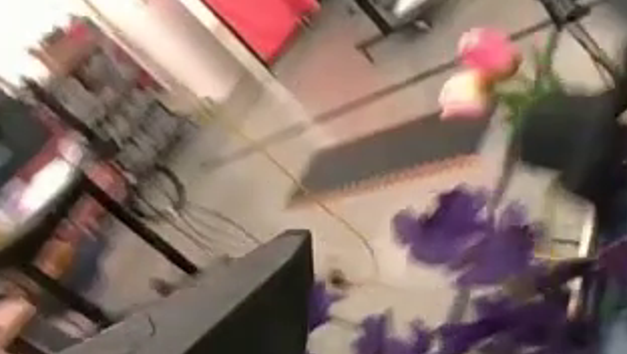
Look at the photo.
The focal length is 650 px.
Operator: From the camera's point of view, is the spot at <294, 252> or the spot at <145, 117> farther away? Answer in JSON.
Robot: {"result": "spot at <145, 117>"}
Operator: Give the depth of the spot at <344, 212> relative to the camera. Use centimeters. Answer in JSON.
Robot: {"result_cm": 327}
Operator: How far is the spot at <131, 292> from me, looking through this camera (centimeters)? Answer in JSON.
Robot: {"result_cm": 420}
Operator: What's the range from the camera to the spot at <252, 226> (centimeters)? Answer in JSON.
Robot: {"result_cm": 401}
